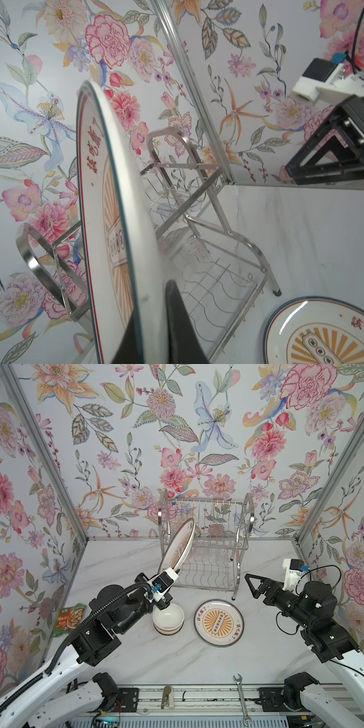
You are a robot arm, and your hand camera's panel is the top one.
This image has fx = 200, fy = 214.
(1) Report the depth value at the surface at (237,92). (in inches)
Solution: 30.3
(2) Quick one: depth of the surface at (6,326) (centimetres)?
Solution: 48.0
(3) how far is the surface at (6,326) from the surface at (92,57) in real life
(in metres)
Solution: 0.740
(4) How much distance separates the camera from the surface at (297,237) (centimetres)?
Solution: 59.4
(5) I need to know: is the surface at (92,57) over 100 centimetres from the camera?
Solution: no
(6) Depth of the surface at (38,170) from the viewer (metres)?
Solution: 0.521
